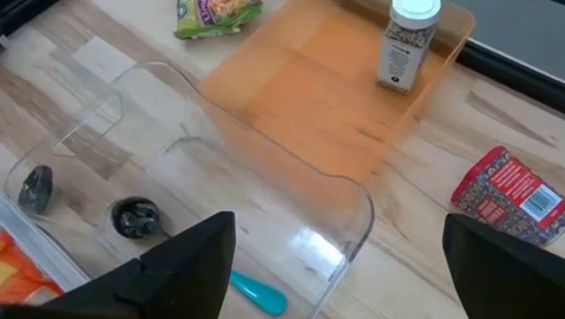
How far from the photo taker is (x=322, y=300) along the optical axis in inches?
11.60

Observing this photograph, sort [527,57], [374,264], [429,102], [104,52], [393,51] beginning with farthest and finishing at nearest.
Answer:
1. [527,57]
2. [104,52]
3. [429,102]
4. [393,51]
5. [374,264]

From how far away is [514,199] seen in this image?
0.299 m

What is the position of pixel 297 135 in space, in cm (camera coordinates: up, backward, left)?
(2.7, -42.7, -1.8)

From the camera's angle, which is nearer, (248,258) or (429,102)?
(248,258)

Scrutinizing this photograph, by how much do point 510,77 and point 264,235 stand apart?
1.068 ft

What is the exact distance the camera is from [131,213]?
392 millimetres

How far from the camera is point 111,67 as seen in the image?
1.656ft

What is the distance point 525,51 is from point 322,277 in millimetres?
1644

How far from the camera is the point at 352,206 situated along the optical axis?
380 millimetres

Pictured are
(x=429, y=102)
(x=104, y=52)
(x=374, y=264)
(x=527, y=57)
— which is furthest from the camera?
(x=527, y=57)

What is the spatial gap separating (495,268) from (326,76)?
40.1 centimetres

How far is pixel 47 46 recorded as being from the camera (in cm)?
53.6

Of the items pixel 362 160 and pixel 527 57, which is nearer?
pixel 362 160

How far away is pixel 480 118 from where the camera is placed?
411mm

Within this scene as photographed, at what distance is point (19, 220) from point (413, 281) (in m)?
0.306

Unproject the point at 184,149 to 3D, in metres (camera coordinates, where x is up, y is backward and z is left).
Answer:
(0.011, -0.434, 0.108)

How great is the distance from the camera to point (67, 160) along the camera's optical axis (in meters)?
0.443

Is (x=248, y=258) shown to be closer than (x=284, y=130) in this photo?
Yes

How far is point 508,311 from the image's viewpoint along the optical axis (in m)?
0.075

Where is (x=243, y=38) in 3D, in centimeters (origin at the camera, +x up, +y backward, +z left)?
(15.7, -50.4, 5.0)

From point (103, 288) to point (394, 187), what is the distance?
0.352 meters

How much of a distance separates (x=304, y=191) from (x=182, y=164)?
0.454 ft
